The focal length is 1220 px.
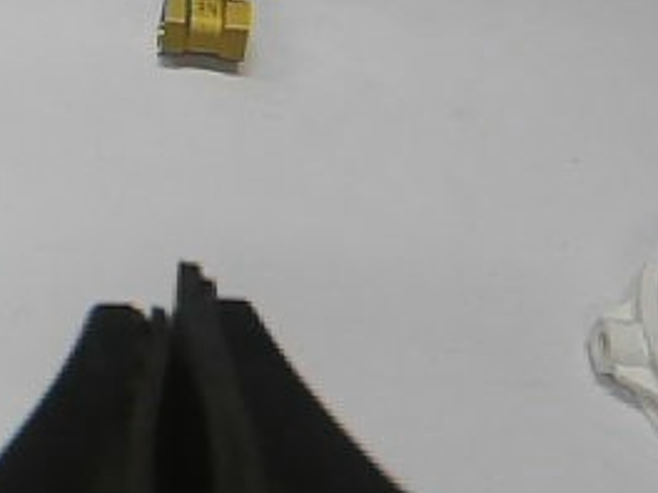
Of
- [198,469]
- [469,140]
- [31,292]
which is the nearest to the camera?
[198,469]

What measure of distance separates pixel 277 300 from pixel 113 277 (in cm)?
5.6

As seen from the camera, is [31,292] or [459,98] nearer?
[31,292]

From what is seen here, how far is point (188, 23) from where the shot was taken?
18.30 inches

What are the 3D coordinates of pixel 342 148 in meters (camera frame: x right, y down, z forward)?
(0.005, -0.037, 0.469)

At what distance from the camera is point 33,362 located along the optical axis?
1.237 ft

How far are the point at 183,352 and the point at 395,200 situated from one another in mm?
345

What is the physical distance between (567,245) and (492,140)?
0.053 meters

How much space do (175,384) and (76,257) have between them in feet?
0.977

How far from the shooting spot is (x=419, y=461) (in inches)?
15.31

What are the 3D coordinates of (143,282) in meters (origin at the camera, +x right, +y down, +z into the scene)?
(-0.061, 0.012, 0.407)

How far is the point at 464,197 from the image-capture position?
1.531 ft

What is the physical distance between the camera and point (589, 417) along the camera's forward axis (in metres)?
0.415

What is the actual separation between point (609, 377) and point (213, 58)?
18.8cm

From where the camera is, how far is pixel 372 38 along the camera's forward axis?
0.515m

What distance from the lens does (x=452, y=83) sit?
19.98 inches

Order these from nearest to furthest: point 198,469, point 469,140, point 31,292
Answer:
point 198,469 → point 31,292 → point 469,140

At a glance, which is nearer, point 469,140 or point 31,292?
point 31,292

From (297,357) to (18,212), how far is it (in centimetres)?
10.7

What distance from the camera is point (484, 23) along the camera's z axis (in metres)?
0.538

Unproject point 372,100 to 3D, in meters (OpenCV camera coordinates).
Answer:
(0.018, -0.058, 0.490)

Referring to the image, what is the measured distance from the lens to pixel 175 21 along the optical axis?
1.521 ft
